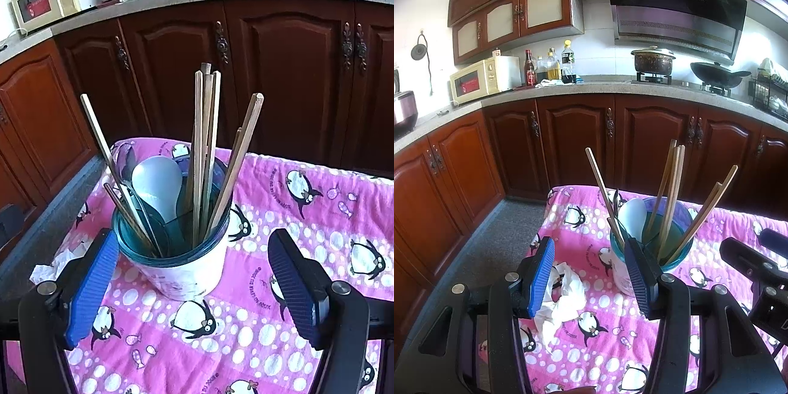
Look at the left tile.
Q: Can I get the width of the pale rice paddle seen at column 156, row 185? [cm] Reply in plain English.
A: I'd say 5.4 cm.
